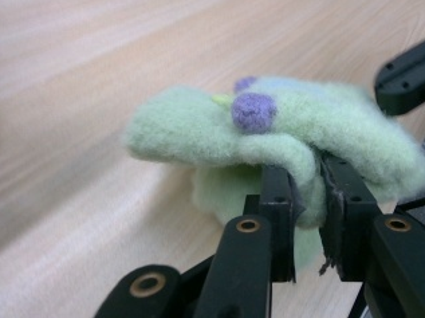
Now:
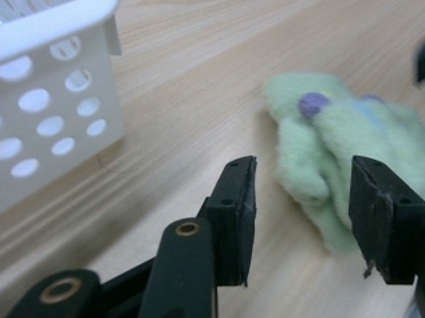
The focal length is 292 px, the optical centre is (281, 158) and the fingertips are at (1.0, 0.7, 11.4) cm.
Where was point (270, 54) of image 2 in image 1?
[200, 39]
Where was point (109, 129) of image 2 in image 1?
out of view
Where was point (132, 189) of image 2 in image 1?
[5, 201]
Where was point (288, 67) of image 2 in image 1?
[221, 53]
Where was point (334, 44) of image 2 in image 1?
[276, 29]
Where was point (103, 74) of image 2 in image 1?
out of view
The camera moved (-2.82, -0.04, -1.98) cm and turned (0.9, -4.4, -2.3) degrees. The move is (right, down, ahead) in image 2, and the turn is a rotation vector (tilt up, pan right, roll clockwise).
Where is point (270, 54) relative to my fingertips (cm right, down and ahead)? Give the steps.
Same point in image 1: (200, 39)
Lens distortion: small
With the camera's turn undone = (200, 39) rotated by (-0.9, 4.4, 2.3) degrees = (229, 44)
Parallax in x = 229 - 270 = -41 px
Pixels from centre = 229 - 281 = -52 px
Depth = (focal length * move right - pixels from centre * move ahead) / parallax = (292 * (-2.82) - (-52) * (-1.98)) / (-41) = (-823.44 - 102.96) / (-41) = -926.4 / (-41) = 22.6 cm
Right of the camera = (x - centre x) * depth / focal length = (270 - 281) * 22.6 / 292 = -0.9 cm
Down from the camera = (y - centre y) * depth / focal length = (54 - 158) * 22.6 / 292 = -8.0 cm
From the fingertips = (right, down, depth) - fingertips = (-0.9, -8.0, 22.6) - (1.0, 0.7, 11.4) = (-1.9, -8.7, 11.2) cm
Would the fingertips close on that exact spot? no
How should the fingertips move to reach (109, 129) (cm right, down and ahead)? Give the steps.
Same point in image 1: out of view, so can't triangulate
Depth by eye ≈ 13.7 cm
Right of the camera = (x - centre x) * depth / focal length = (109 - 281) * 13.7 / 292 = -8.1 cm
Down from the camera = (y - centre y) * depth / focal length = (129 - 158) * 13.7 / 292 = -1.4 cm
From the fingertips = (right, down, depth) - fingertips = (-8.1, -1.4, 13.7) - (1.0, 0.7, 11.4) = (-9.1, -2.1, 2.3) cm
Would the fingertips close on that exact spot? no
